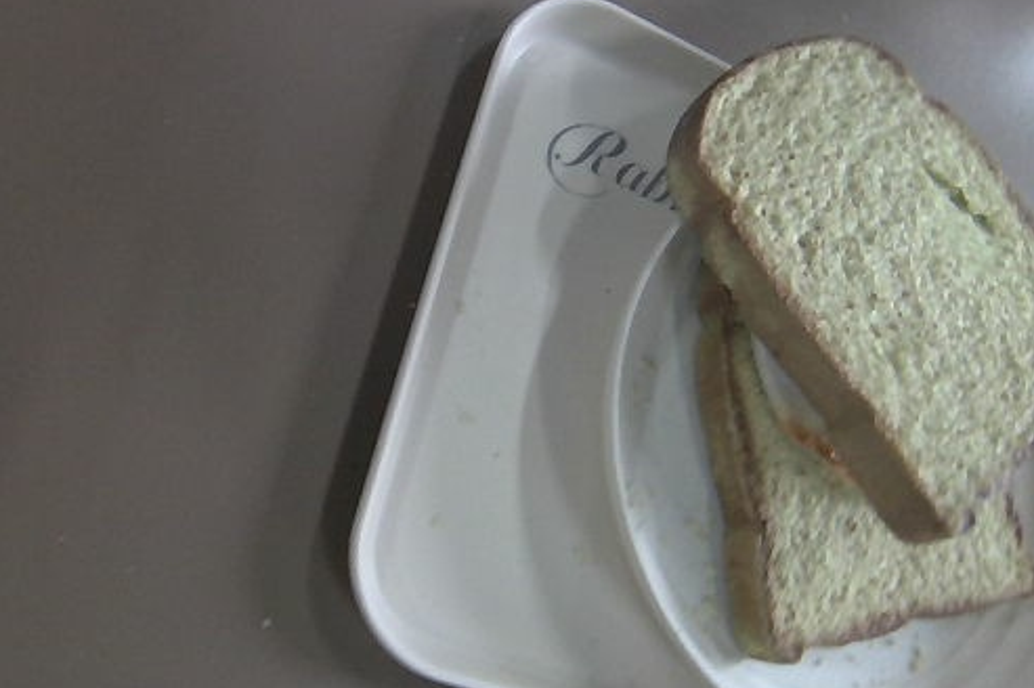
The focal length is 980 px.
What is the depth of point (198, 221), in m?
0.28
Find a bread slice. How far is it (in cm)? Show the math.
Position in the image: (867, 233)
Edge pixels: (747, 62), (1018, 458)
Apparent size = sqrt((1018 - 747)**2 + (458 - 62)**2) = 480 px
Actual size ~ 14.2 cm
Depth = focal length * actual size / apparent size = 980 * 14.2 / 480 = 29.0 cm
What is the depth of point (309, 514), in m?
0.27
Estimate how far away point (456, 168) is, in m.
0.31
